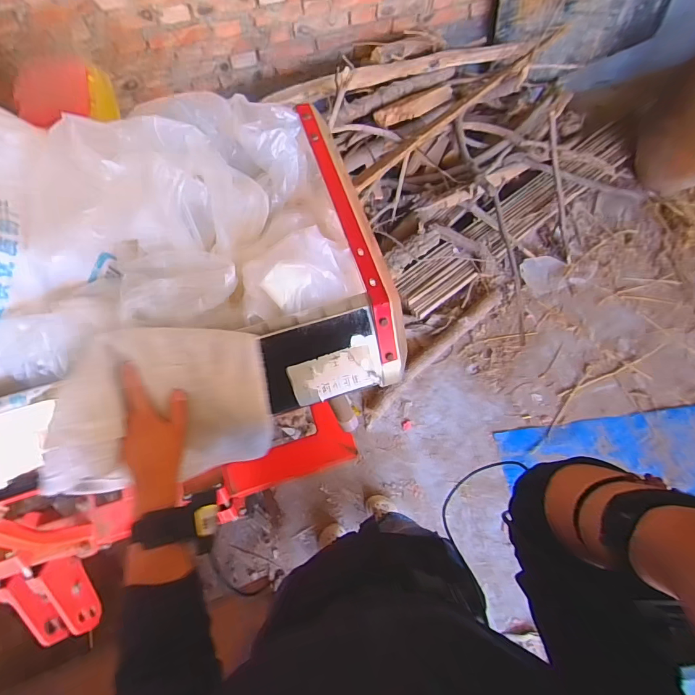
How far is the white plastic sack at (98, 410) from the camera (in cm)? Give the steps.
Edges: (43, 449), (273, 416)
True size ≈ 28.7 cm
Apparent size = √((273 - 43)² + (449 - 416)²) = 232 px
Focal length ≈ 370 px
Depth = focal length × true size / apparent size = 370 × 28.7 / 232 = 45.8 cm
